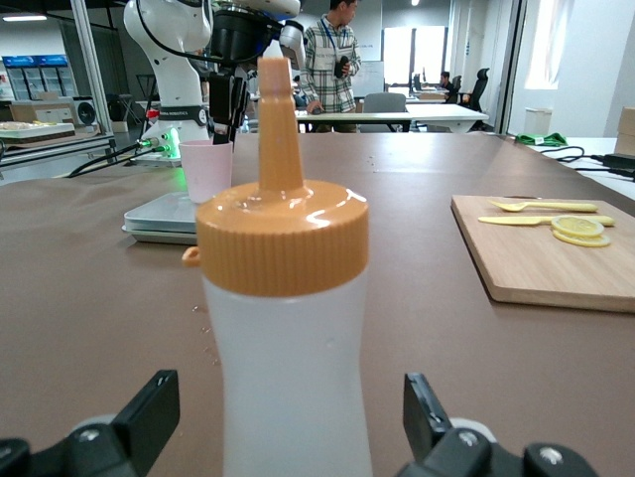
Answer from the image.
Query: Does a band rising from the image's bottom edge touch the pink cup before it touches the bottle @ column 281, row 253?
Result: no
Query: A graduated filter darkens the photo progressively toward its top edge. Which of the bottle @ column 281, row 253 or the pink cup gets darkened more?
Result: the pink cup
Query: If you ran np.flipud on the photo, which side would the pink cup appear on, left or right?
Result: left
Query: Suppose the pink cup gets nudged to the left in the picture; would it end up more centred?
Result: no
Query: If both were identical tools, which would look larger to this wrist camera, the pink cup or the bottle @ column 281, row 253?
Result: the bottle
